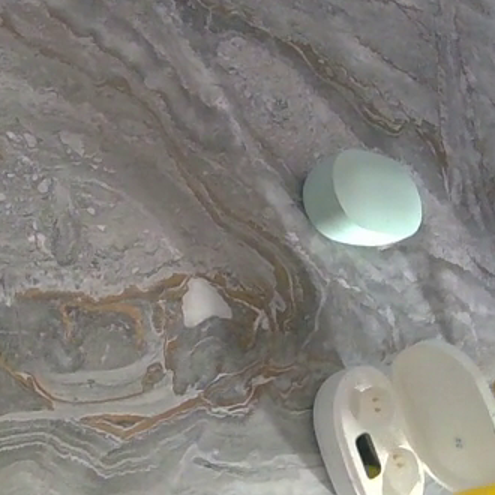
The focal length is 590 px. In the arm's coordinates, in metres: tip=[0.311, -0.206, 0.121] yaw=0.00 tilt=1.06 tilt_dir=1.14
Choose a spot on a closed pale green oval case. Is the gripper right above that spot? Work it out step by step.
Closed pale green oval case: at (363, 198)
Going straight down, the gripper lands at: (26, 438)
Offset right in the picture ≈ 0.122 m
Offset up in the picture ≈ 0.099 m
Picture right, in the arm's axes = (cos(yaw), sin(yaw)) = (cos(0.00), sin(0.00)) = (1.000, 0.000)
Picture up, in the arm's axes = (-sin(yaw), cos(yaw)) = (0.000, 1.000)
Move = offset right · picture right + offset up · picture up = 0.122 · (1.000, 0.000) + 0.099 · (0.000, 1.000) = (0.122, 0.099) m
Goal = tip + move = (0.311, -0.206) + (0.122, 0.099) = (0.433, -0.107) m
Distance to move = √(0.122² + 0.099²) = 0.157 m
Lined up (within 0.02 m)? 0.157 ≥ 0.02, so no
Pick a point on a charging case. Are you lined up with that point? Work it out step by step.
Charging case: at (413, 431)
Going straight down, the gripper lands at: (26, 438)
Offset right in the picture ≈ 0.143 m
Offset up in the picture ≈ 0.006 m
Picture right, in the arm's axes = (cos(yaw), sin(yaw)) = (cos(0.00), sin(0.00)) = (1.000, 0.000)
Picture up, in the arm's axes = (-sin(yaw), cos(yaw)) = (0.000, 1.000)
Move = offset right · picture right + offset up · picture up = 0.143 · (1.000, 0.000) + 0.006 · (0.000, 1.000) = (0.143, 0.006) m
Goal = tip + move = (0.311, -0.206) + (0.143, 0.006) = (0.454, -0.200) m
Distance to move = √(0.143² + 0.006²) = 0.143 m
Lined up (within 0.02 m)? 0.143 ≥ 0.02, so no
